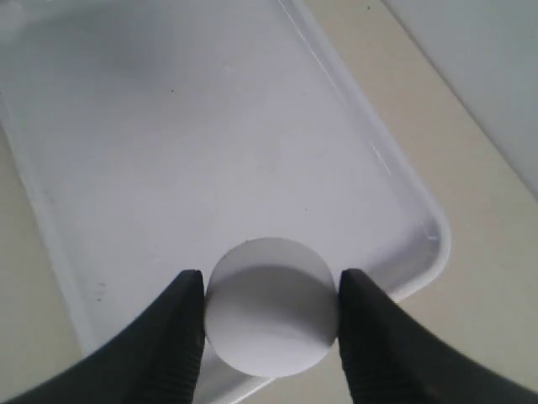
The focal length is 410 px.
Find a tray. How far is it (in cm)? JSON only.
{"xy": [209, 127], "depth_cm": 25.1}
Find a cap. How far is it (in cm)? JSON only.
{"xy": [271, 305], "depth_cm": 10.0}
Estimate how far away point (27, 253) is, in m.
0.210
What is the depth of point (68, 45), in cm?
25.7
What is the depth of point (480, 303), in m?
0.237
